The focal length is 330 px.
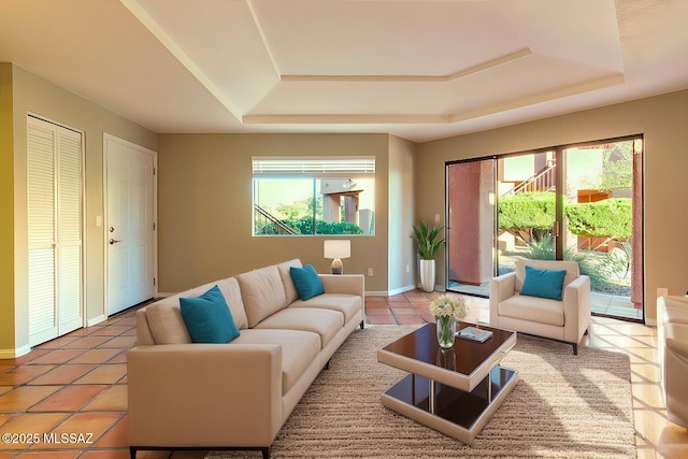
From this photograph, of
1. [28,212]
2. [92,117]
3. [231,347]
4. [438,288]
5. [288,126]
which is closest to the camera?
[231,347]

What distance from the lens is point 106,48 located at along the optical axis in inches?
107

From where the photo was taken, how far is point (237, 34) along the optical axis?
2.90m

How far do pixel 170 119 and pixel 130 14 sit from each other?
246 centimetres

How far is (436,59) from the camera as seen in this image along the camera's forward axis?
3418 mm

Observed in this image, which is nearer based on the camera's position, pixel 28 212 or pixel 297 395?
pixel 297 395

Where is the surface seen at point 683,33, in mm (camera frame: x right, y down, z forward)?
(2602, -1501, 2521)

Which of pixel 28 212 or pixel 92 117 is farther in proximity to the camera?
pixel 92 117

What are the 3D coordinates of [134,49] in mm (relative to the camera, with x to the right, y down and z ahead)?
(-1752, -1504, 2754)

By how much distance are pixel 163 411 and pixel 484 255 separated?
198 inches

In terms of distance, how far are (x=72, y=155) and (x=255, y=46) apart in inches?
95.5

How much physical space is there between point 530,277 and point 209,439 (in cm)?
336

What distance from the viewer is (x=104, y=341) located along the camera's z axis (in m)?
3.41

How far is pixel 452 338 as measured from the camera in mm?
2219

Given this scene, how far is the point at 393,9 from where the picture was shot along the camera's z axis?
2635mm

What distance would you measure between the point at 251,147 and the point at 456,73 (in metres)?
3.21

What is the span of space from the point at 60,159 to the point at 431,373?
4169 millimetres

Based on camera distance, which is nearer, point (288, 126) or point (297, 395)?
point (297, 395)

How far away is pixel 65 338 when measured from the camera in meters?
3.48

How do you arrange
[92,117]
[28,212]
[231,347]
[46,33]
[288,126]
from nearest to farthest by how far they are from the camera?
[231,347]
[46,33]
[28,212]
[92,117]
[288,126]

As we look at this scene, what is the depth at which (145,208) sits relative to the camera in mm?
4965

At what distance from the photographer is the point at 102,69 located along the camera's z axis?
3.09m

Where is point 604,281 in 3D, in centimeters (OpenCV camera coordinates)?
(345, 68, 435)
